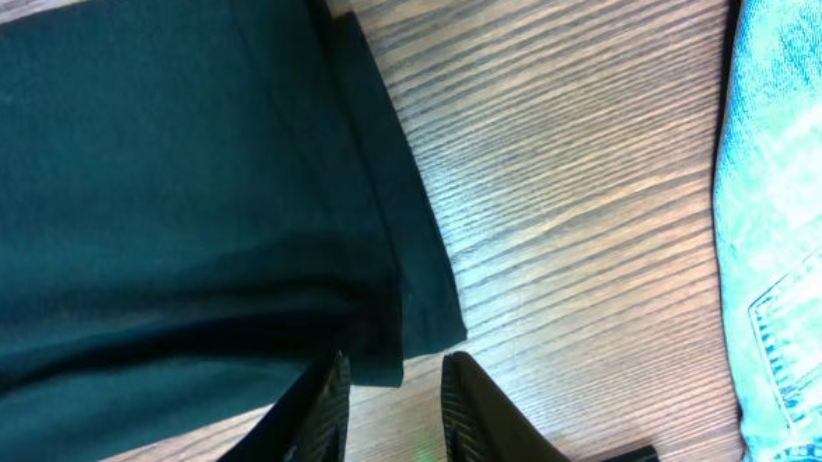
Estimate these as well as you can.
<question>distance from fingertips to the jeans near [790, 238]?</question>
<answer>0.209 metres.</answer>
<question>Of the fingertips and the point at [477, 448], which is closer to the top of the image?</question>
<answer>The fingertips.</answer>
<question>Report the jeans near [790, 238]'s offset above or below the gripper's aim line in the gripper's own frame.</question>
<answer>Down: 0.025 metres.</answer>
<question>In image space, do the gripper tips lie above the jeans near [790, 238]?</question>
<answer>No.</answer>
